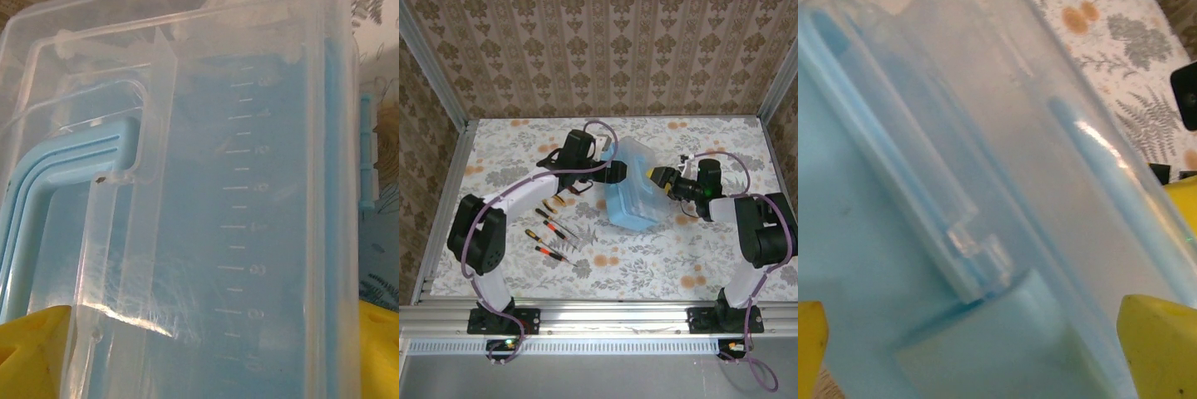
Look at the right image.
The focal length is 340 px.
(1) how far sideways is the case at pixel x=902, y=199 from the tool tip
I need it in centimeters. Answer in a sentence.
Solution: The left/right displacement of the case at pixel x=902, y=199 relative to the tool tip is 1.8 cm left.
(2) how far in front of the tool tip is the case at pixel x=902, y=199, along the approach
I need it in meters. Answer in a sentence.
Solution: Projected onto the approach axis, the distance from the fingertips to the case at pixel x=902, y=199 comes to 0.007 m.
